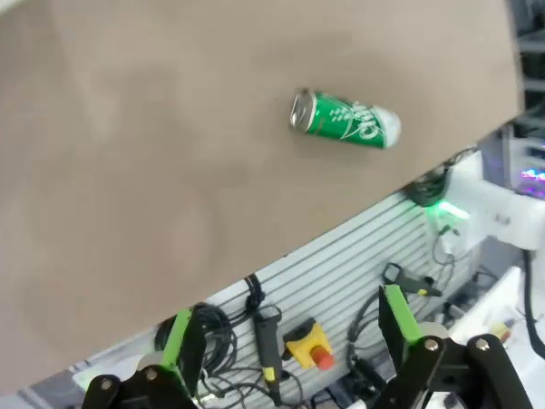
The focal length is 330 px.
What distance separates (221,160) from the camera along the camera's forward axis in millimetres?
342

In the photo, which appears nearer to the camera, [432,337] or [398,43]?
[432,337]

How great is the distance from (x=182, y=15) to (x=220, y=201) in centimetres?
20.0

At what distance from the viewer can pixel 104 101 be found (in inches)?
10.46

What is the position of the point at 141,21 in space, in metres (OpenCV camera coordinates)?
(-0.124, -0.174, 0.262)

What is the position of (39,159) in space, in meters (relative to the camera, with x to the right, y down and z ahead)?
(-0.211, -0.042, 0.244)

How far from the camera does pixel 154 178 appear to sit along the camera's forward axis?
12.22 inches

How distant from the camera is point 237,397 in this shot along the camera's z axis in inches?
21.97

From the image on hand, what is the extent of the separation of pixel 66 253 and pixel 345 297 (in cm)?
56.2

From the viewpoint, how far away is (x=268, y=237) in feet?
1.288

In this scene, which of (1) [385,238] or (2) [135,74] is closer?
(2) [135,74]

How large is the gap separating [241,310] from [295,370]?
0.207 m

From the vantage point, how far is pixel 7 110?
0.711ft

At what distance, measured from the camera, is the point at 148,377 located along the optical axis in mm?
90

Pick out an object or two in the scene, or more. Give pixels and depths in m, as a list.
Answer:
- can (345, 122): 0.348 m

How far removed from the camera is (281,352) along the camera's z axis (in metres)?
0.598

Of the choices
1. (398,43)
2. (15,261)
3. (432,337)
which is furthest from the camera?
(398,43)

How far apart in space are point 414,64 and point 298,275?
0.417 m
